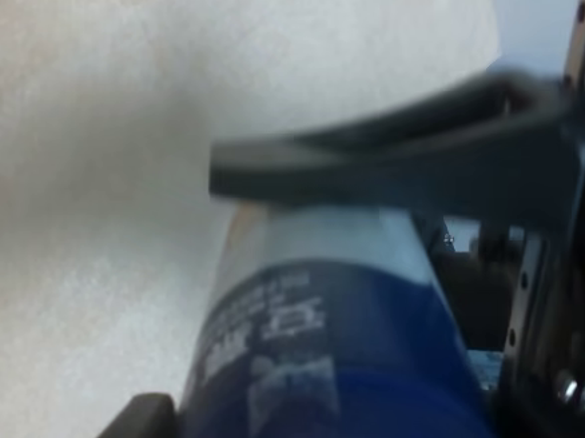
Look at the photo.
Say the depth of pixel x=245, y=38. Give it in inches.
Pixel x=245, y=38 sits 16.3 inches from the camera.
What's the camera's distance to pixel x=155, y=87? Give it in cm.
Along the camera's viewing axis, pixel x=155, y=87 is 36.2 centimeters out.
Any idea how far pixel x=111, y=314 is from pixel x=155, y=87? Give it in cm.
The distance separating pixel x=111, y=314 and pixel x=155, y=87 is roughly 10.2 centimeters.
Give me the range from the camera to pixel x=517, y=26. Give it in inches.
Pixel x=517, y=26 is at a depth of 27.3 inches.
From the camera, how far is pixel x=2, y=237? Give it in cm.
In this image, the depth of pixel x=2, y=237 is roughly 30.5 centimeters.
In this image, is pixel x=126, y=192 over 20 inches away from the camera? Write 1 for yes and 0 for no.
0
